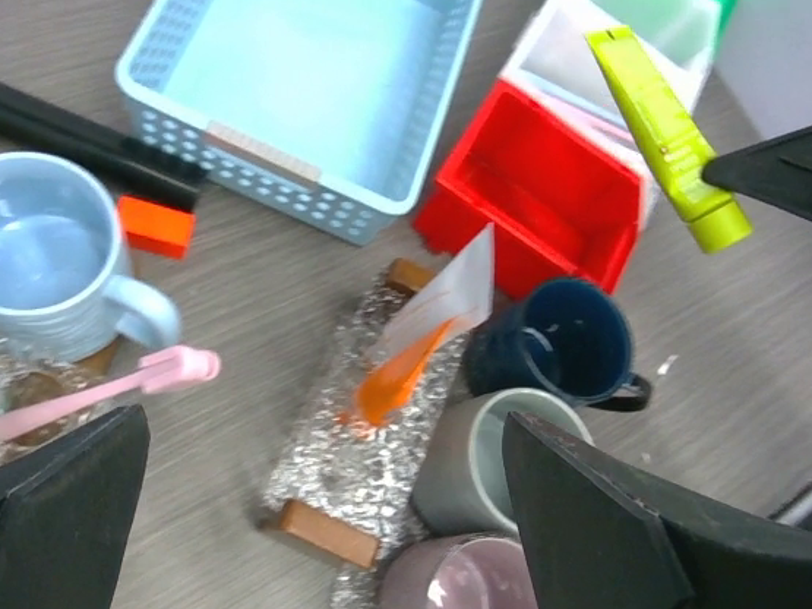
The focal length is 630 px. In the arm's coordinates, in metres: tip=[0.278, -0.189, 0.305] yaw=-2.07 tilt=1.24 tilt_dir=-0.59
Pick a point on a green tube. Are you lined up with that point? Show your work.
Green tube: pixel (676, 150)
Going straight down, the gripper lands at: (211, 520)
Offset right in the image ≈ 0.240 m
Offset up in the image ≈ 0.201 m
Image right, in the arm's axes = (cos(yaw), sin(yaw)) = (cos(-2.07), sin(-2.07)) = (-0.479, -0.878)
Image up, in the arm's axes = (-sin(yaw), cos(yaw)) = (0.878, -0.479)
Move = offset right · image right + offset up · image up = 0.240 · (-0.479, -0.878) + 0.201 · (0.878, -0.479) = (0.062, -0.307) m
Goal = tip + move = (0.278, -0.189) + (0.062, -0.307) = (0.340, -0.496) m
Length of the move = √(0.062² + (-0.307)²) = 0.313 m
Lined up (within 0.02 m)? 0.313 ≥ 0.02, so no
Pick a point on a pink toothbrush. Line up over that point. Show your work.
Pink toothbrush: pixel (180, 366)
Going straight down, the gripper lands at: (211, 520)
Offset right in the image ≈ -0.032 m
Offset up in the image ≈ 0.045 m
Image right, in the arm's axes = (cos(yaw), sin(yaw)) = (cos(-2.07), sin(-2.07)) = (-0.479, -0.878)
Image up, in the arm's axes = (-sin(yaw), cos(yaw)) = (0.878, -0.479)
Move = offset right · image right + offset up · image up = -0.032 · (-0.479, -0.878) + 0.045 · (0.878, -0.479) = (0.055, 0.007) m
Goal = tip + move = (0.278, -0.189) + (0.055, 0.007) = (0.333, -0.182) m
Length of the move = √(0.055² + 0.007²) = 0.055 m
Lined up already (within 0.02 m)? 0.055 ≥ 0.02, so no
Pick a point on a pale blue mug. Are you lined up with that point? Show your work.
Pale blue mug: pixel (29, 259)
Going straight down, the gripper lands at: (211, 520)
Offset right in the image ≈ -0.127 m
Offset up in the image ≈ 0.152 m
Image right, in the arm's axes = (cos(yaw), sin(yaw)) = (cos(-2.07), sin(-2.07)) = (-0.479, -0.878)
Image up, in the arm's axes = (-sin(yaw), cos(yaw)) = (0.878, -0.479)
Move = offset right · image right + offset up · image up = -0.127 · (-0.479, -0.878) + 0.152 · (0.878, -0.479) = (0.194, 0.039) m
Goal = tip + move = (0.278, -0.189) + (0.194, 0.039) = (0.472, -0.150) m
Length of the move = √(0.194² + 0.039²) = 0.198 m
Lined up (within 0.02 m)? 0.198 ≥ 0.02, so no
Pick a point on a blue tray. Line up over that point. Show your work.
Blue tray: pixel (288, 84)
Going straight down, the gripper lands at: (211, 520)
Offset right in the image ≈ 0.039 m
Offset up in the image ≈ 0.349 m
Image right, in the arm's axes = (cos(yaw), sin(yaw)) = (cos(-2.07), sin(-2.07)) = (-0.479, -0.878)
Image up, in the arm's axes = (-sin(yaw), cos(yaw)) = (0.878, -0.479)
Move = offset right · image right + offset up · image up = 0.039 · (-0.479, -0.878) + 0.349 · (0.878, -0.479) = (0.288, -0.201) m
Goal = tip + move = (0.278, -0.189) + (0.288, -0.201) = (0.566, -0.390) m
Length of the move = √(0.288² + (-0.201)²) = 0.351 m
Lined up already (within 0.02 m)? 0.351 ≥ 0.02, so no
